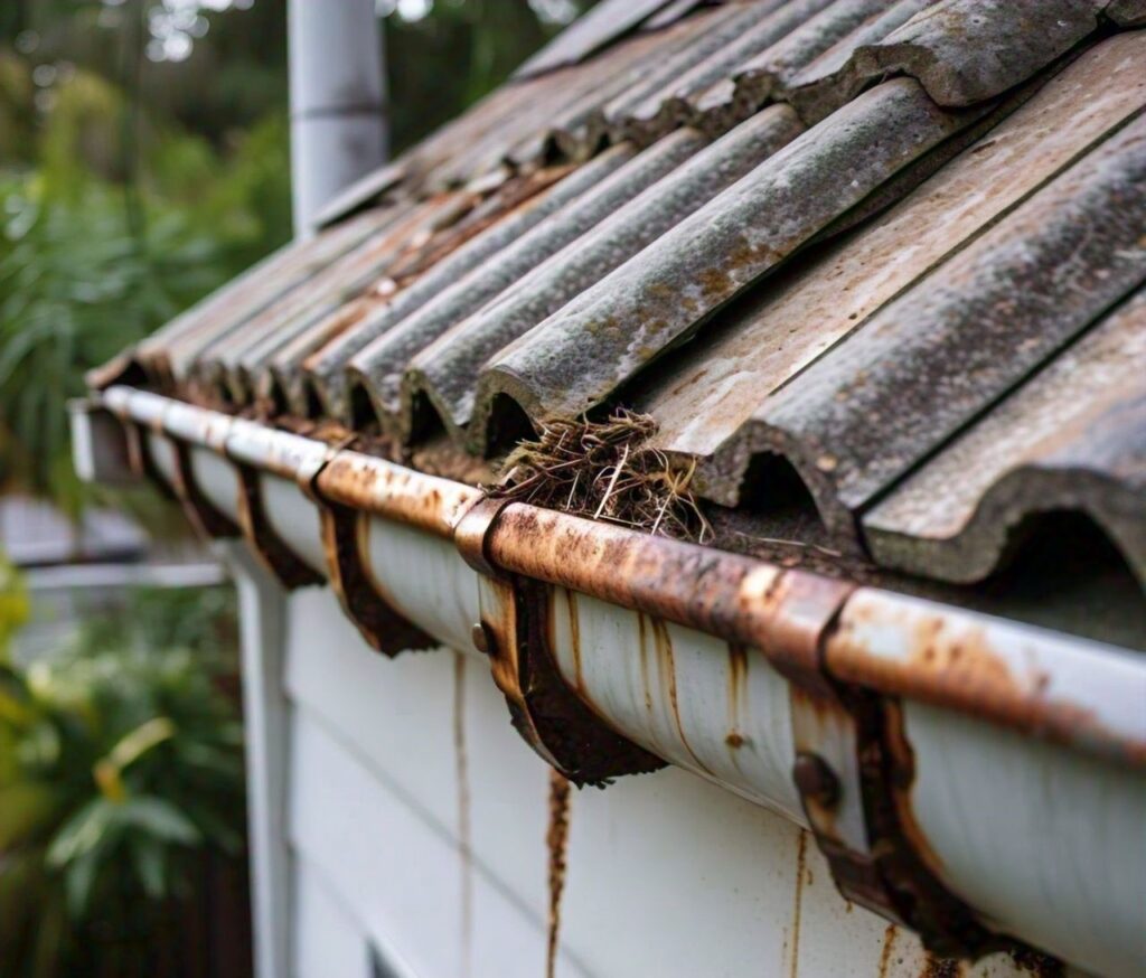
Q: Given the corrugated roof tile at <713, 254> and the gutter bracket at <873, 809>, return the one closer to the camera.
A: the gutter bracket
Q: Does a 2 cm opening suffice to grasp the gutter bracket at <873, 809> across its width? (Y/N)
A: N
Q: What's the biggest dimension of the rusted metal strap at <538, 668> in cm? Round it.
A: 16 cm
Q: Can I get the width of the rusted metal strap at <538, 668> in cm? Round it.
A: 3 cm
